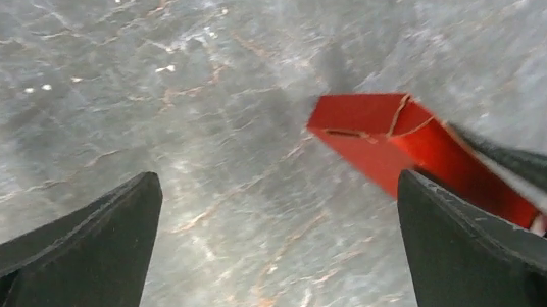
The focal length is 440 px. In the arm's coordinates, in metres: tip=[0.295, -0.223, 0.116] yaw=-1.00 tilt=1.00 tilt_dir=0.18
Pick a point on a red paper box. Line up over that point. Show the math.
Red paper box: at (391, 138)
Where the gripper would land: (178, 163)
Error right in the picture ≈ 0.079 m
Error up in the picture ≈ 0.014 m
Picture right, in the arm's axes = (cos(yaw), sin(yaw)) = (cos(-1.00), sin(-1.00)) = (0.540, -0.841)
Picture up, in the arm's axes = (-sin(yaw), cos(yaw)) = (0.841, 0.540)
Move = error right · picture right + error up · picture up = 0.079 · (0.540, -0.841) + 0.014 · (0.841, 0.540) = (0.054, -0.059) m
Goal = tip + move = (0.295, -0.223) + (0.054, -0.059) = (0.349, -0.282) m
Length of the move = √(0.054² + (-0.059)²) = 0.080 m
Lined up before moving (within 0.02 m)? 0.080 ≥ 0.02, so no
